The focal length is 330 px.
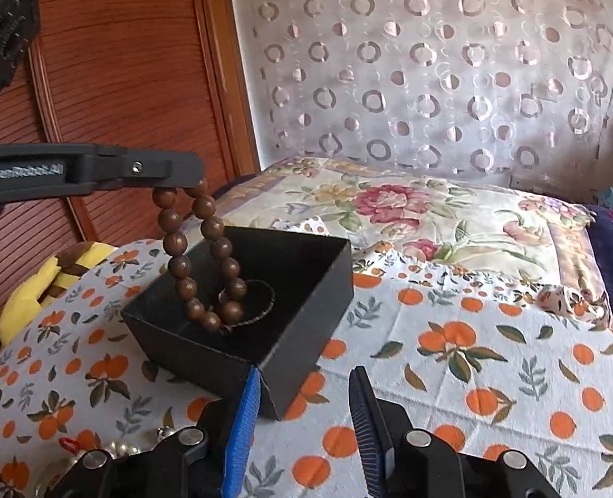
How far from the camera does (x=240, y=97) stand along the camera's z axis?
6.798ft

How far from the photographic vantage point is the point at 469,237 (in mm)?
830

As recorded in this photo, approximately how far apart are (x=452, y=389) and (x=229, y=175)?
1329mm

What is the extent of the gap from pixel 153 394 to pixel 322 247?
16.9 centimetres

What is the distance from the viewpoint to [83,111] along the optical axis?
2.360 ft

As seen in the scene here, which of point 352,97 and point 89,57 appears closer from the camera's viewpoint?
point 89,57

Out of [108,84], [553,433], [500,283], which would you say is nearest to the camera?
[553,433]

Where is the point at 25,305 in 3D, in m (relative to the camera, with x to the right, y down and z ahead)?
(-0.510, 0.078, 0.418)

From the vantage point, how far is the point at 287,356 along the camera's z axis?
0.169 meters

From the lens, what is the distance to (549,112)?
1.331 metres

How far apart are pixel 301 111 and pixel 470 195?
1403 mm

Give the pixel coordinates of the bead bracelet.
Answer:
[199, 261]

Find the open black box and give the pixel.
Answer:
(247, 309)

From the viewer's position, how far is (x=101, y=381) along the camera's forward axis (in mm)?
215

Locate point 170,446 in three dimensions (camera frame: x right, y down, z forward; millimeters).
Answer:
(-34, 48, 64)

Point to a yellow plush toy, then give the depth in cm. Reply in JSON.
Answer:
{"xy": [42, 282], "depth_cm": 47.0}

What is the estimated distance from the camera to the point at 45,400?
198mm

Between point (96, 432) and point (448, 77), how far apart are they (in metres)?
2.027

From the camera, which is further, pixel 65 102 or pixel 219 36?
pixel 219 36

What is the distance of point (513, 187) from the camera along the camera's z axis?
168.0cm
